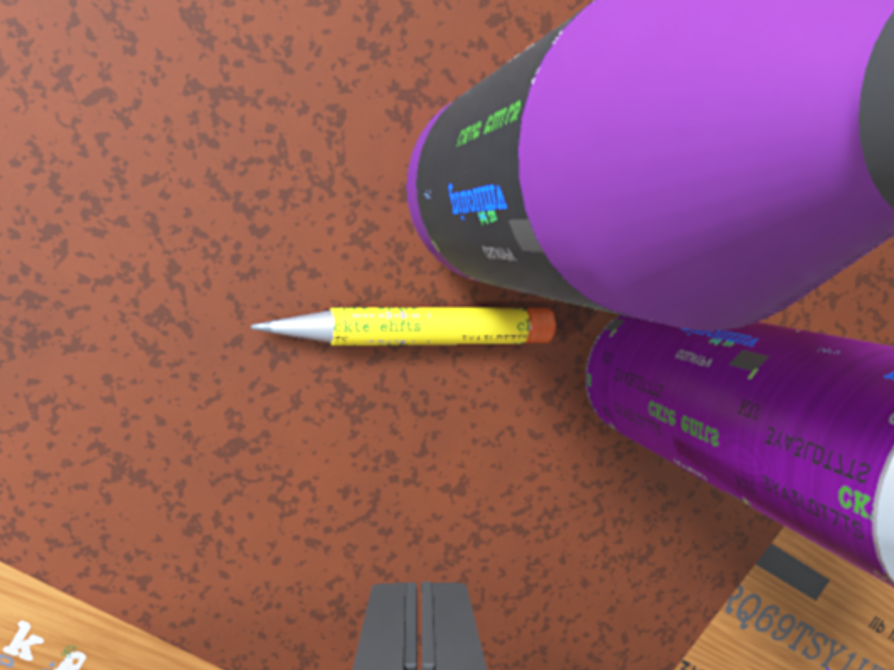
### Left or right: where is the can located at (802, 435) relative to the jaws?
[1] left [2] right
[2] right

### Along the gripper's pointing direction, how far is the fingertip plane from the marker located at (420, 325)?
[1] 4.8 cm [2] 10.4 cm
[2] 10.4 cm

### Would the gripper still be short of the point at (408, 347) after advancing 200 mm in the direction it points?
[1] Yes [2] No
[2] No

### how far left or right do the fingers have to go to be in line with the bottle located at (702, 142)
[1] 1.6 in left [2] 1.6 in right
[2] 1.6 in right

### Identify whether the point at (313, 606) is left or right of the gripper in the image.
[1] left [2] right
[1] left

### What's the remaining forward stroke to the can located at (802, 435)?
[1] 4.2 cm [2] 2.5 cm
[2] 2.5 cm

